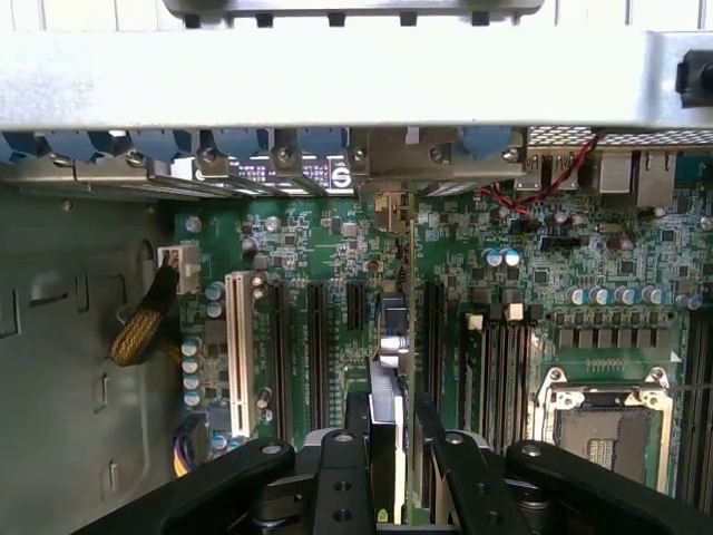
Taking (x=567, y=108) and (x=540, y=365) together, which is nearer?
(x=567, y=108)

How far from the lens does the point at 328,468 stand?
92mm

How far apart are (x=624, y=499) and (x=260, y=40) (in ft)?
0.347

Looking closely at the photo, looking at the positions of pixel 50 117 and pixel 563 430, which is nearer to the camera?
pixel 50 117

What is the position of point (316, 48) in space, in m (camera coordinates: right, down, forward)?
(-0.007, -0.038, 0.075)

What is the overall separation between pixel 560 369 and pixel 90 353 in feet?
0.739

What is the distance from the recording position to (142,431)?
20.8 centimetres

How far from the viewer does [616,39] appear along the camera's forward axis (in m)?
0.075

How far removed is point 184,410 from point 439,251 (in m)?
0.166

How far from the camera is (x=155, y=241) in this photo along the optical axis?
22.3 cm

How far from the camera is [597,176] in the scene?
7.84 inches

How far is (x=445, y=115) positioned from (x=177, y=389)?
22.2cm

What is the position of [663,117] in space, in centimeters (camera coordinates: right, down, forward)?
(5.5, -2.8, 7.7)

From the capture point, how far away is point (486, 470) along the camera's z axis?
0.090 m

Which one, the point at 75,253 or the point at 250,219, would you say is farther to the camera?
the point at 250,219

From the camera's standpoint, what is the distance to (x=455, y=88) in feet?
0.248

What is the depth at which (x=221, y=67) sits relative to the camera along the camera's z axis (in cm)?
7.5

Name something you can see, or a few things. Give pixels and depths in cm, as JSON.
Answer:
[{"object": "gpu", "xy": [391, 378], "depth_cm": 14.9}, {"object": "empty CPU socket", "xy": [607, 419], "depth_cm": 23.8}]
